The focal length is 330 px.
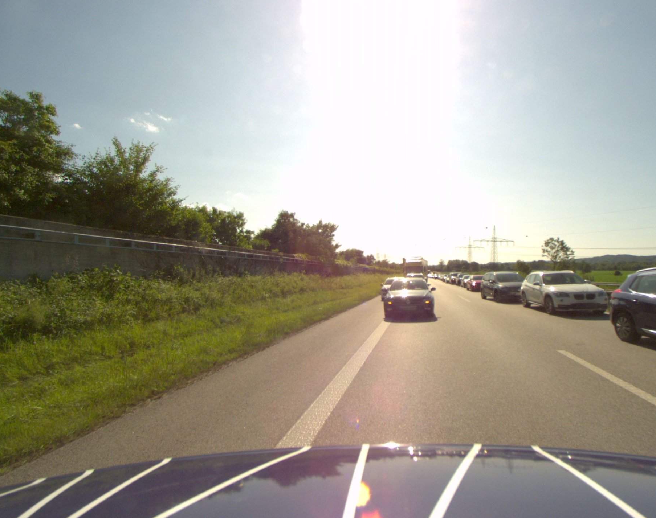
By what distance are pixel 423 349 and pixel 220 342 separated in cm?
485

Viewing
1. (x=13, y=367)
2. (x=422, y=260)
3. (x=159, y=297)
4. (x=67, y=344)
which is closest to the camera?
(x=13, y=367)

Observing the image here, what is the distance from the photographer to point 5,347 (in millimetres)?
6437

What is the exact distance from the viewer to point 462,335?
27.3 ft

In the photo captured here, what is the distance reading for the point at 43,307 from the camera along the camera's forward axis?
25.0 feet

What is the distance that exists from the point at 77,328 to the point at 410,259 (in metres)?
38.8

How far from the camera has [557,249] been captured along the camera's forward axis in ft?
200

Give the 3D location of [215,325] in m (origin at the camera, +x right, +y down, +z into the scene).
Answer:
(-3.45, 2.11, 10.75)

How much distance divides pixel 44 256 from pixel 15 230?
772 mm

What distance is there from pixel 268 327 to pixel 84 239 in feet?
17.6

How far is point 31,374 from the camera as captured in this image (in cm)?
602

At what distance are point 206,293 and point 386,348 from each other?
7.66 m

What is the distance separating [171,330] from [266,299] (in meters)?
6.67

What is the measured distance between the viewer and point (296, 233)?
29055 millimetres

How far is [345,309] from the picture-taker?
52.4 ft

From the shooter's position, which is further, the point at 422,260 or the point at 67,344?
the point at 422,260

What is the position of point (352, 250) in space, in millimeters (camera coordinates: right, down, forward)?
(4578, -1384, 56500)

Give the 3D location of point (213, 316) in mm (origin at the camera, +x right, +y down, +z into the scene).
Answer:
(-3706, 1936, 11381)

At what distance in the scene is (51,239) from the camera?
28.7ft

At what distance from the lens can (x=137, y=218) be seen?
12.6 metres

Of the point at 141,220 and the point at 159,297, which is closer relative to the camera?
the point at 159,297

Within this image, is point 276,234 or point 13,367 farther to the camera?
point 276,234

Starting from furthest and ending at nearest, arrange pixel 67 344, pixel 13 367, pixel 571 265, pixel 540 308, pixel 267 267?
pixel 571 265, pixel 267 267, pixel 540 308, pixel 67 344, pixel 13 367
